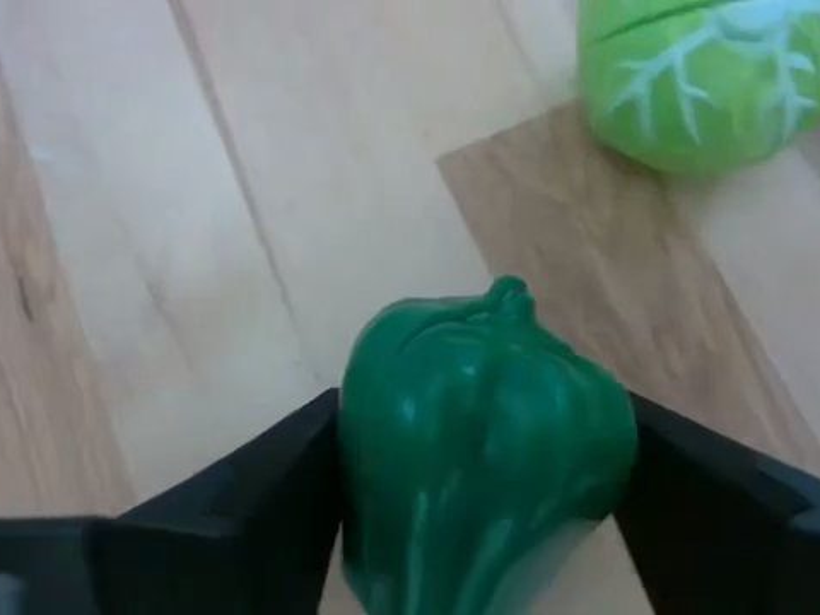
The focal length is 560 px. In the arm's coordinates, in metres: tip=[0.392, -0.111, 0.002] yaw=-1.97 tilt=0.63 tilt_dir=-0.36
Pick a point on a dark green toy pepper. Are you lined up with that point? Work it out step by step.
Dark green toy pepper: at (480, 446)
Where the gripper would land if it went straight down: (468, 410)
Gap right in the picture ≈ -0.001 m
Gap up in the picture ≈ -0.009 m
Picture right, in the arm's axes = (cos(yaw), sin(yaw)) = (cos(-1.97), sin(-1.97)) = (-0.389, -0.921)
Picture up, in the arm's axes = (-sin(yaw), cos(yaw)) = (0.921, -0.389)
Move = gap right * picture right + gap up * picture up = -0.001 * (-0.389, -0.921) + (-0.009) * (0.921, -0.389) = (-0.008, 0.004) m
Goal = tip + move = (0.392, -0.111) + (-0.008, 0.004) = (0.384, -0.107) m
Length of the move = sqrt((-0.008)^2 + 0.004^2) = 0.009 m
Lined up (within 0.02 m)? 0.009 < 0.02, so yes
